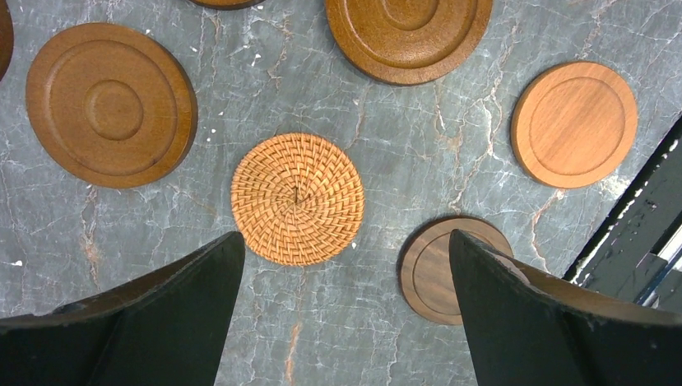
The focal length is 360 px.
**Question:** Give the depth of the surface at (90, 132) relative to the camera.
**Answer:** 24.7 cm

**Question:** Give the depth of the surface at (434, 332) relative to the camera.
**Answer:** 28.9 cm

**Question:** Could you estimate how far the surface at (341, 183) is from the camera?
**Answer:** 25.8 cm

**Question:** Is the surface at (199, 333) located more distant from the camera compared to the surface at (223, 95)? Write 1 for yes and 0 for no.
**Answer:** 0

